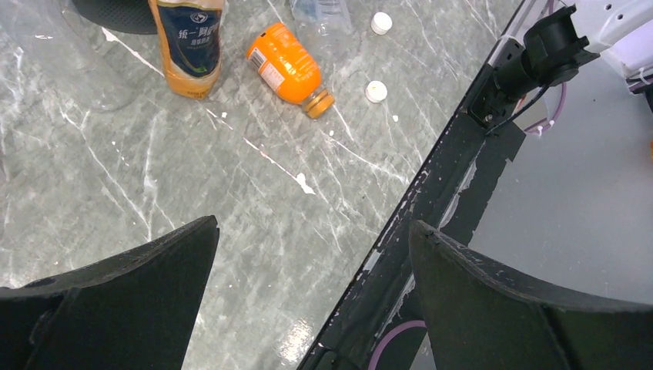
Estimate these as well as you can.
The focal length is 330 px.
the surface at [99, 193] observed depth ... 14 in.
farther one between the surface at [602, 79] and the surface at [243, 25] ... The surface at [602, 79].
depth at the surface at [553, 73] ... 18 in.
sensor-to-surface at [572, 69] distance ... 18 in.
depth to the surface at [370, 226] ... 18 in.
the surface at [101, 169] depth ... 14 in.
